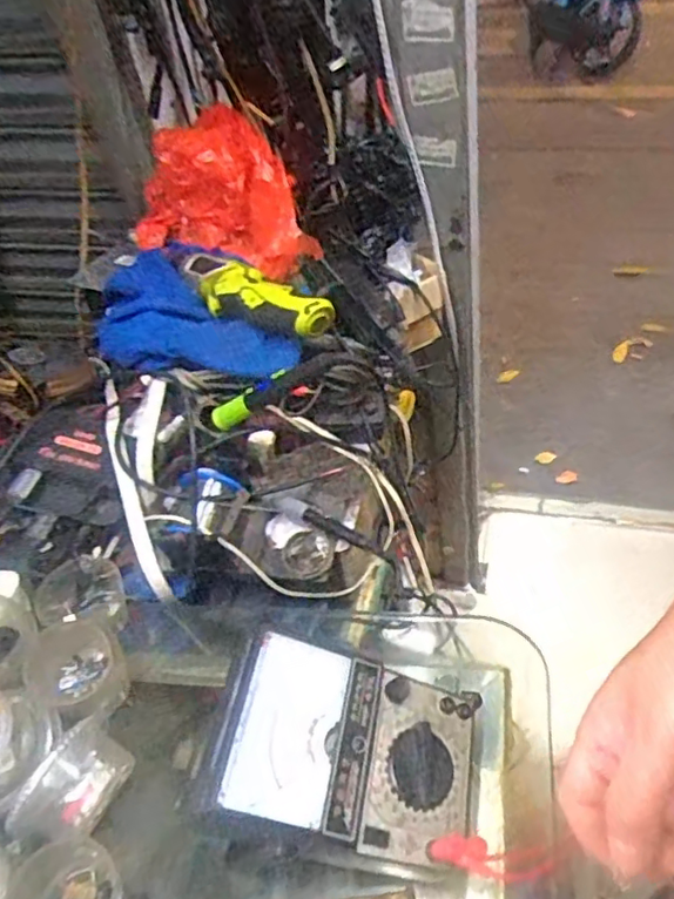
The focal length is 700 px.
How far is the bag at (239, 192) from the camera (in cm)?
78.7
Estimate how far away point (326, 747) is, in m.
0.41
